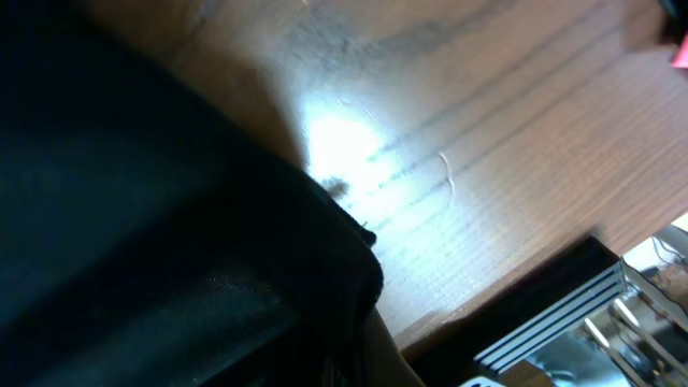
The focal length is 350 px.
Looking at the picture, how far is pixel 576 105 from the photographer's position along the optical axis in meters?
0.135

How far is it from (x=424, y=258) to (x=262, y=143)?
0.101 meters

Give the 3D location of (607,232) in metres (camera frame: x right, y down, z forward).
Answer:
(0.166, 0.025, 0.214)

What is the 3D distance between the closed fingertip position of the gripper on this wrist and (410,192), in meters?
0.059

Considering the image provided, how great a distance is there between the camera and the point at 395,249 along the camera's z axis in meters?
0.154

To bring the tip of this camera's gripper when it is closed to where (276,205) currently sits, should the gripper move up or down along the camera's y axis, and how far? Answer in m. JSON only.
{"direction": "up", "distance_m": 0.031}

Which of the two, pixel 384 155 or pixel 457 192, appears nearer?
pixel 384 155

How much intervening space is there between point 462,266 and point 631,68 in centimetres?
11.0

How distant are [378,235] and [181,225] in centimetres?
8.0

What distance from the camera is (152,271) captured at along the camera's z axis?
0.088 meters

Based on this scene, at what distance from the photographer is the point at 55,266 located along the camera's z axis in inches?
3.36

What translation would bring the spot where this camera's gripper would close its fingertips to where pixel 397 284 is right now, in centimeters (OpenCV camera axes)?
(2.8, 1.1, 7.7)

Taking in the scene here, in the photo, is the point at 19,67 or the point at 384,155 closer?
the point at 19,67

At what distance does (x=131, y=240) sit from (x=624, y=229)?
267 mm

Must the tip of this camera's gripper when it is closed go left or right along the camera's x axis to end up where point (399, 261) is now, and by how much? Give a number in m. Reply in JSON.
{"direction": "right", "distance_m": 0.027}

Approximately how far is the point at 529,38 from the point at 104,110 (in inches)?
4.69

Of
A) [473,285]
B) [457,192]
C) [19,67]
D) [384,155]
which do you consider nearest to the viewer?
[19,67]

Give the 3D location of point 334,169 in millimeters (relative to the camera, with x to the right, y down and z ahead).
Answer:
(-2, -7, 116)

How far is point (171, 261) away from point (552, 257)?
0.694 feet

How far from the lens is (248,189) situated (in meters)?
0.091

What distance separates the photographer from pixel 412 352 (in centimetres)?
22.7

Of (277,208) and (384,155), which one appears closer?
(277,208)

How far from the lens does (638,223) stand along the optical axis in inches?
8.64

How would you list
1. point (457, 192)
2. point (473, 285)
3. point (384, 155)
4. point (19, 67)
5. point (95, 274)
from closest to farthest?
point (19, 67) → point (95, 274) → point (384, 155) → point (457, 192) → point (473, 285)

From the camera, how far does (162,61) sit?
81 millimetres

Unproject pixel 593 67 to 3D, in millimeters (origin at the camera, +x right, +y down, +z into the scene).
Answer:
(92, -45, 125)

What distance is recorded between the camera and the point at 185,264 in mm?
88
